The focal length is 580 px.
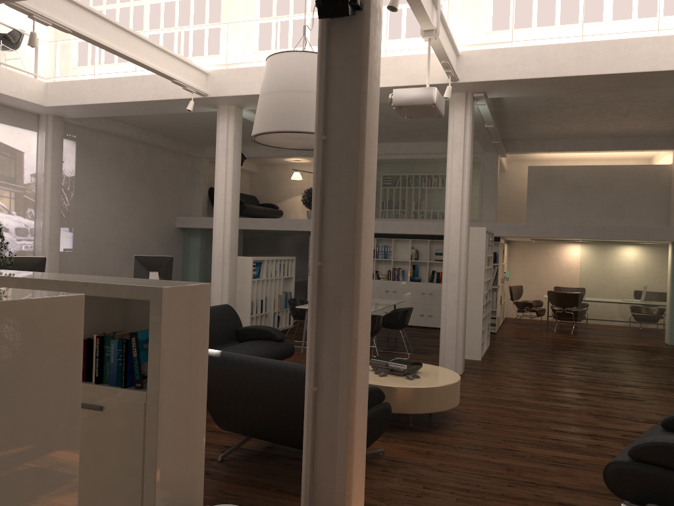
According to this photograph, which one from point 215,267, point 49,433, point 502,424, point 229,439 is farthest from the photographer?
point 215,267

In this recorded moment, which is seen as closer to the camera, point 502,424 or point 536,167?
point 502,424

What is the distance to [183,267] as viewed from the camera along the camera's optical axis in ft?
62.8

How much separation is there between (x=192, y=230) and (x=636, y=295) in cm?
1310

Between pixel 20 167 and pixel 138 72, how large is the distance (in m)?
3.73

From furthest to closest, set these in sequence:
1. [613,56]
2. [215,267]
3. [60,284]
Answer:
1. [215,267]
2. [613,56]
3. [60,284]

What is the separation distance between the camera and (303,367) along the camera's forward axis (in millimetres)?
5159

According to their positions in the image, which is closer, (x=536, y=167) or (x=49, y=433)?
(x=49, y=433)

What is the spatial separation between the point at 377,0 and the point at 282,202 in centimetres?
1849

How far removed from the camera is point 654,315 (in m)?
14.6

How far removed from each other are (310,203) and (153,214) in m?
4.86

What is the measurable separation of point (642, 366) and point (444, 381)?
21.9 ft

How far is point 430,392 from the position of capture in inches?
274

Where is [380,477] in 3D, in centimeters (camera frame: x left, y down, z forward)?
(-42, 215, 559)

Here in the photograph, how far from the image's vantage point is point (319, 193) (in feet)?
14.6

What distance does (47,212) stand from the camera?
13513mm

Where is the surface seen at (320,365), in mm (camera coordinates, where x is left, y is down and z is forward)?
(127, 852, 4433)

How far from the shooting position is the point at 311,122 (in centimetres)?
752

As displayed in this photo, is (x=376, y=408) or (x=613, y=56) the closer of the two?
(x=376, y=408)

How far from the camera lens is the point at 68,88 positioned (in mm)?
12366

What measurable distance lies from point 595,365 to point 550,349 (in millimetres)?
1852

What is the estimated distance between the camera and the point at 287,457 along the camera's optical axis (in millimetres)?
6035

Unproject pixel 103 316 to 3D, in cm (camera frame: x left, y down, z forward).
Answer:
(157, 43, 391)
